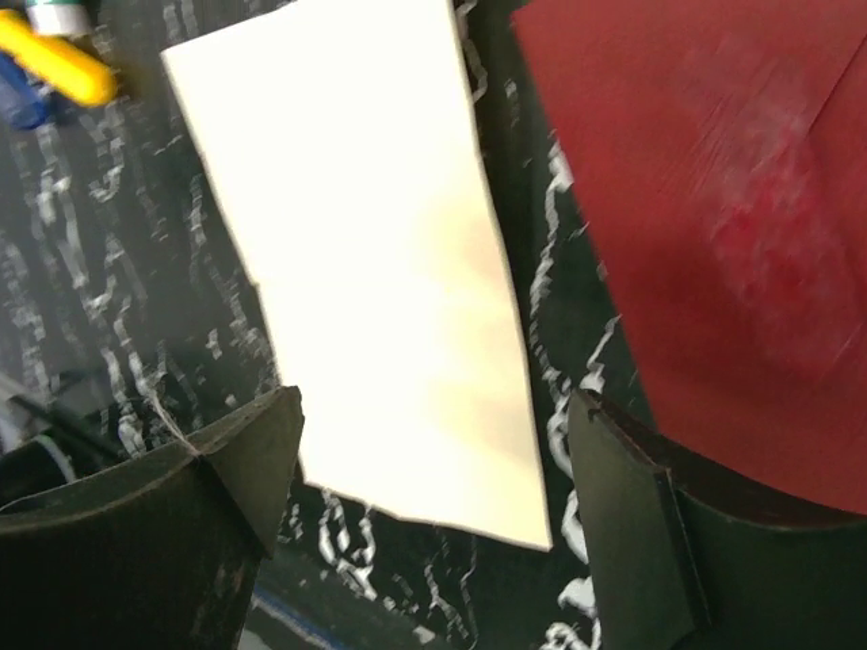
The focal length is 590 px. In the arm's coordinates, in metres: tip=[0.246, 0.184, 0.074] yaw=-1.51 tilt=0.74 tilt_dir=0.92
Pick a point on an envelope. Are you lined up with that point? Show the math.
Envelope: pixel (797, 136)
Where the gripper would land if lowered vertically: (541, 321)
Offset right in the picture ≈ 0.064 m
Offset up in the picture ≈ 0.063 m
Picture right, in the arm's axes = (cos(yaw), sin(yaw)) = (cos(-1.51), sin(-1.51)) = (0.061, -0.998)
Picture up, in the arm's axes = (-sin(yaw), cos(yaw)) = (0.998, 0.061)
Move = offset right * picture right + offset up * picture up = 0.064 * (0.061, -0.998) + 0.063 * (0.998, 0.061) = (0.067, -0.060) m
New position = tip + move = (0.246, 0.184) + (0.067, -0.060) = (0.313, 0.124) m
Length of the move = sqrt(0.067^2 + (-0.060)^2) = 0.090 m
Lined up (within 0.02 m)? 0.090 >= 0.02, so no
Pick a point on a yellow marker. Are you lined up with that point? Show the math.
Yellow marker: pixel (67, 68)
Where the gripper would land if lowered vertically: (541, 321)
Offset right in the picture ≈ -0.237 m
Offset up in the picture ≈ 0.079 m
Picture right, in the arm's axes = (cos(yaw), sin(yaw)) = (cos(-1.51), sin(-1.51)) = (0.061, -0.998)
Picture up, in the arm's axes = (-sin(yaw), cos(yaw)) = (0.998, 0.061)
Move = offset right * picture right + offset up * picture up = -0.237 * (0.061, -0.998) + 0.079 * (0.998, 0.061) = (0.064, 0.241) m
New position = tip + move = (0.246, 0.184) + (0.064, 0.241) = (0.310, 0.425) m
Length of the move = sqrt(0.064^2 + 0.241^2) = 0.249 m
Lined up (within 0.02 m)? 0.249 >= 0.02, so no
